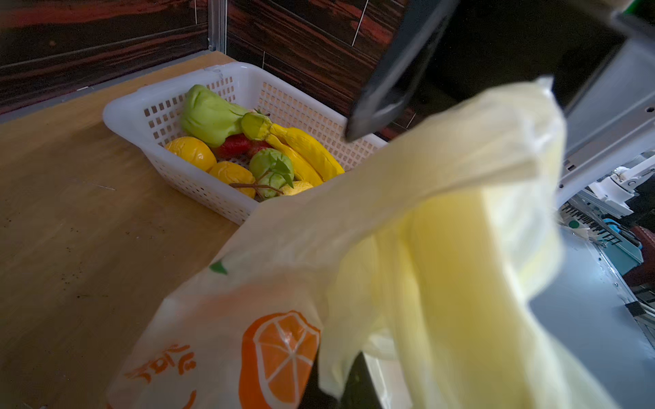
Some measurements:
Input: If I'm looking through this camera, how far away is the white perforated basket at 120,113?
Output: From where the picture was taken, the white perforated basket at 120,113 is about 24.7 cm away.
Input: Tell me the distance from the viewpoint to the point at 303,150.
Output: The image puts the point at 303,150 at a depth of 39.0 cm.
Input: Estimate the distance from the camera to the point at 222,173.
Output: From the look of it, the point at 222,173 is 29.3 cm from the camera.
